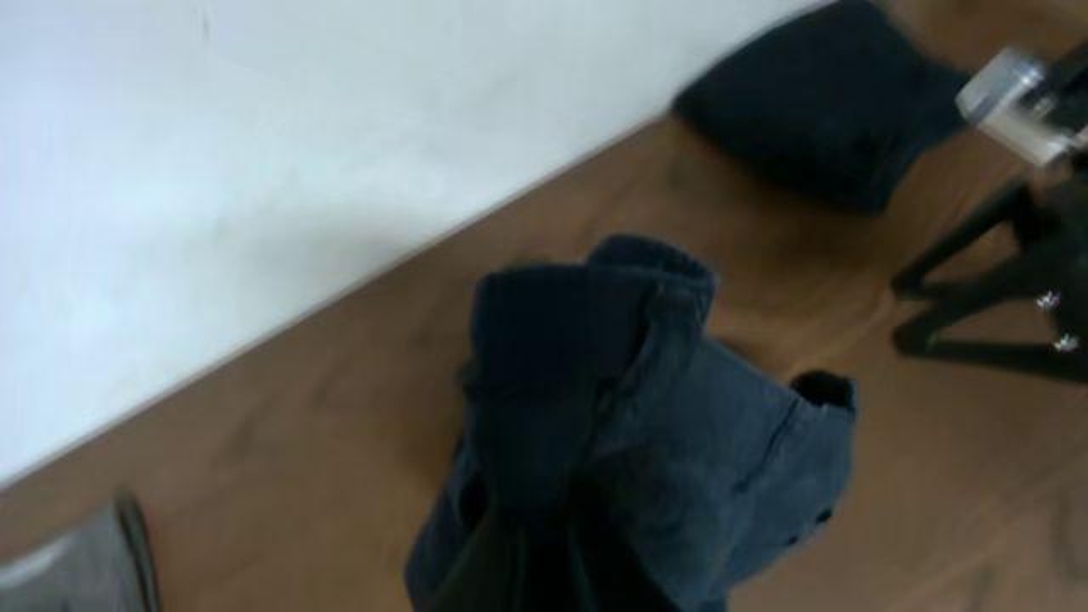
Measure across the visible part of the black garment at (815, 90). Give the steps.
Actual span ≈ 22.1 cm
Endpoints: (753, 43), (911, 163)
Apparent span = √((911 - 753)² + (163 - 43)²) = 198 px
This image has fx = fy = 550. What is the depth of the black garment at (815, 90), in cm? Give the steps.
Depth = focal length × actual span / apparent span = 550 × 22.1 / 198 = 61.4 cm
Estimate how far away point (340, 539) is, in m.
0.469
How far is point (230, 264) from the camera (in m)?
0.499
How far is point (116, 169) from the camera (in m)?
0.393
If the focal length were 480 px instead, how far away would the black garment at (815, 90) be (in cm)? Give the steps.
Depth = focal length × actual span / apparent span = 480 × 22.1 / 198 = 53.6 cm
